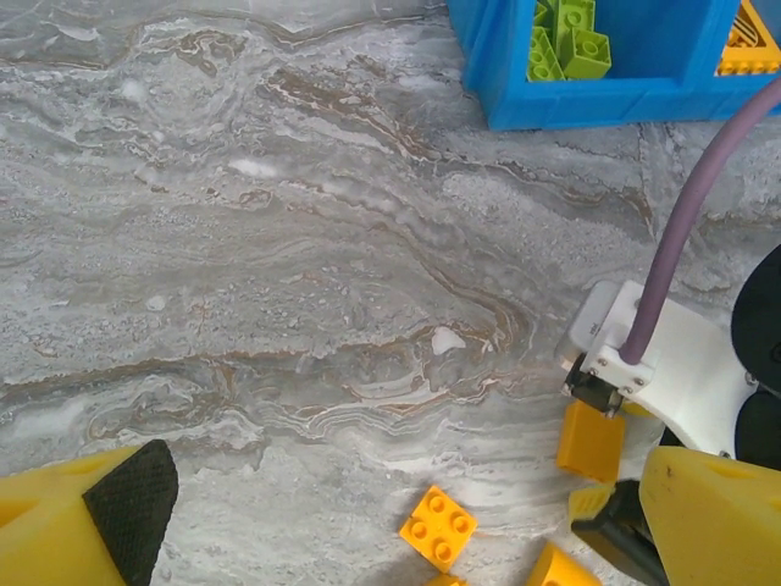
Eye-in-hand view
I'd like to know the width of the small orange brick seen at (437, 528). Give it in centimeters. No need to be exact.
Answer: 3 cm
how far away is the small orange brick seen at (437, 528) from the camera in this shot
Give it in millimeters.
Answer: 253 mm
